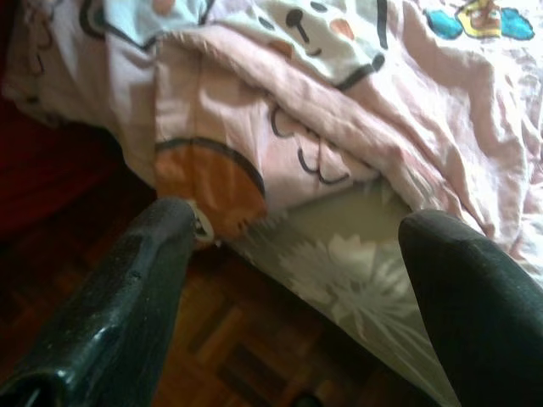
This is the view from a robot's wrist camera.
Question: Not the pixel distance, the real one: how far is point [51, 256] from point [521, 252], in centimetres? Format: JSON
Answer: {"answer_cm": 91.1}

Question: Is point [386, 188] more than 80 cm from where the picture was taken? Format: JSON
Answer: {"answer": false}

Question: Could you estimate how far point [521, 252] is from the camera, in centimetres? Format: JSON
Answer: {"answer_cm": 31.1}

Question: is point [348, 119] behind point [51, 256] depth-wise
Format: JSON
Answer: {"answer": false}

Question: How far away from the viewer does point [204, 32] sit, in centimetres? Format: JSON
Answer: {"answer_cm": 32.9}

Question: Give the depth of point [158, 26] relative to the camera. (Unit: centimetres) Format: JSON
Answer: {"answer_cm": 37.3}

